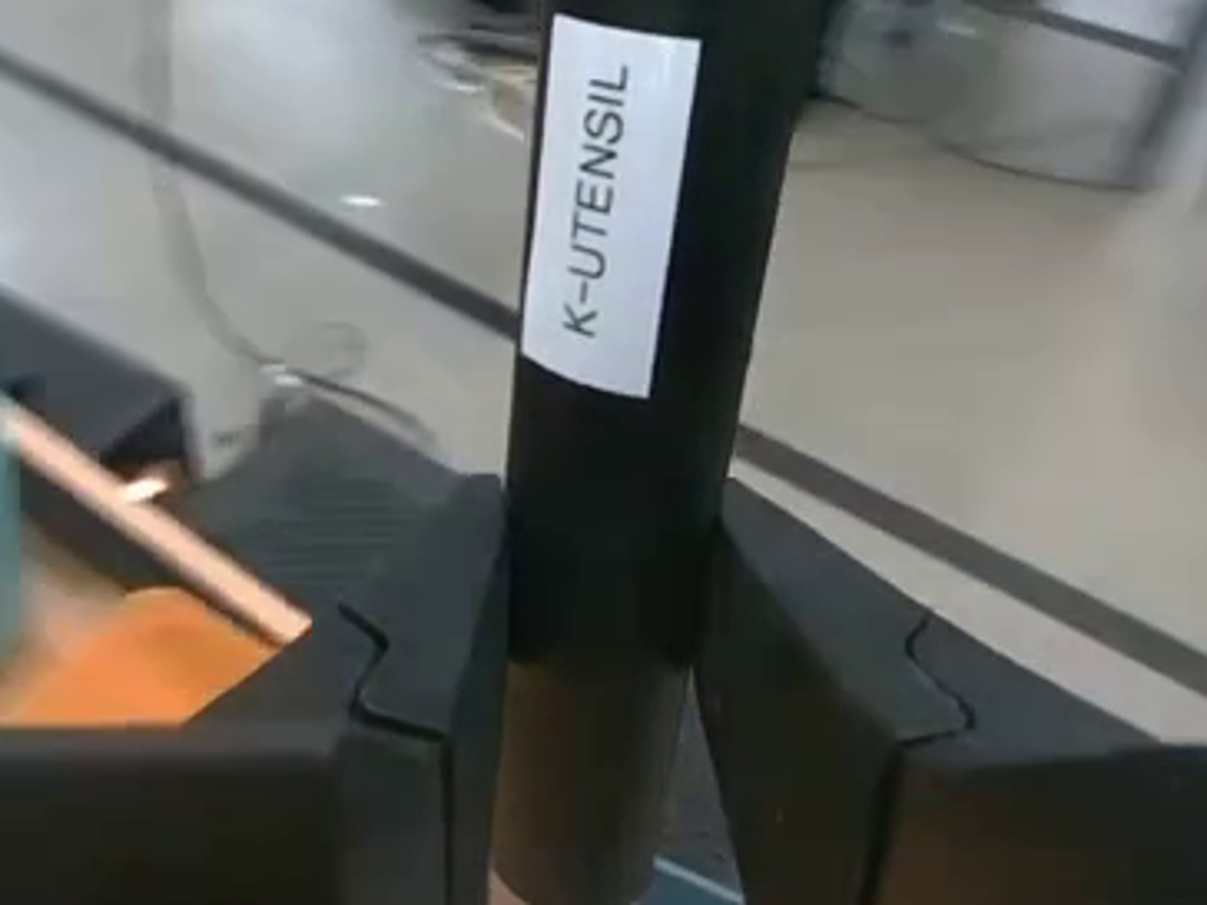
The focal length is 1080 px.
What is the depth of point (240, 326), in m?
1.91
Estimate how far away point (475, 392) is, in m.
1.81
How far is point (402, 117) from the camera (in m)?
2.42
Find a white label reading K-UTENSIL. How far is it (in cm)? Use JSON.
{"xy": [625, 71], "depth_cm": 7.7}
